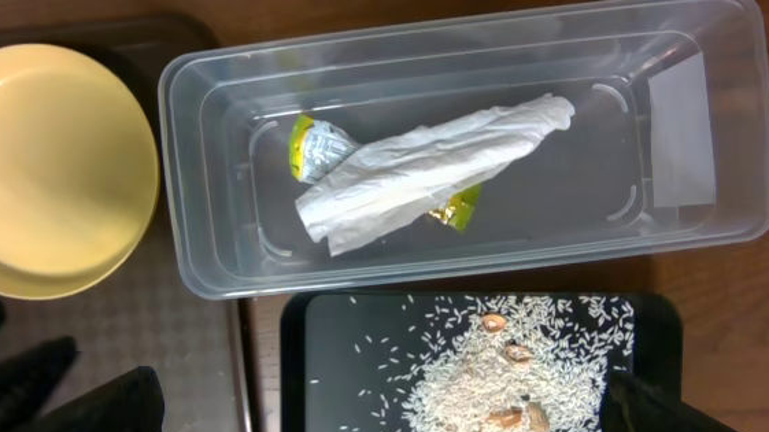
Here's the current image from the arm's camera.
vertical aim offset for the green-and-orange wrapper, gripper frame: Up 8 millimetres
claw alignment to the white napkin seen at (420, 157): Right 28 millimetres, then up 1 millimetre
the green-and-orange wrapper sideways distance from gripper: Left 44 millimetres
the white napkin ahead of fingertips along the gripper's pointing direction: 222 millimetres
